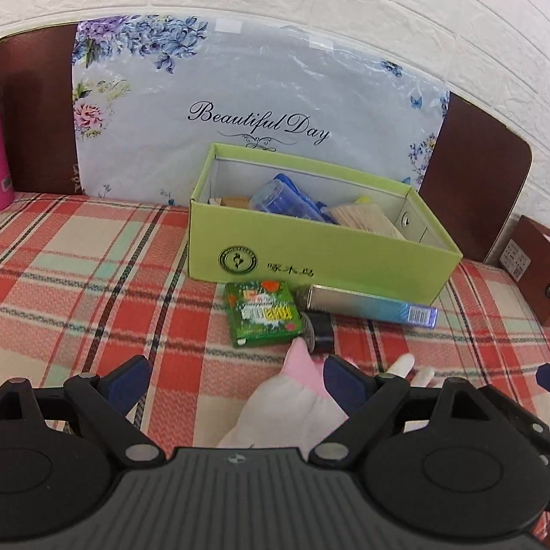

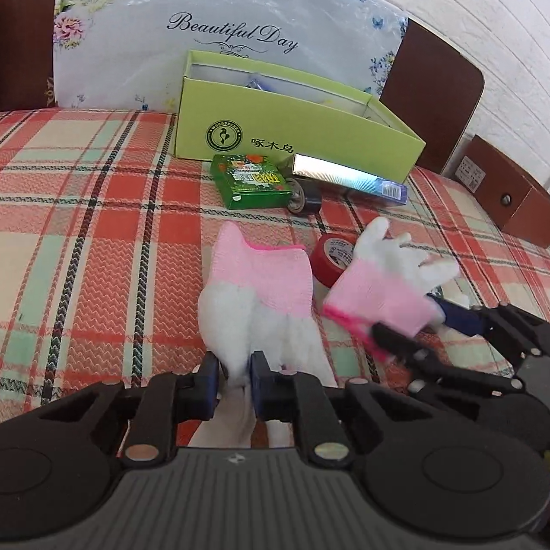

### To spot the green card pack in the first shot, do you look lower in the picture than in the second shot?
yes

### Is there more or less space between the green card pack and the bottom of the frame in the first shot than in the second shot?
less

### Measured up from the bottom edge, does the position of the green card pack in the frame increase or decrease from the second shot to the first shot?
decrease

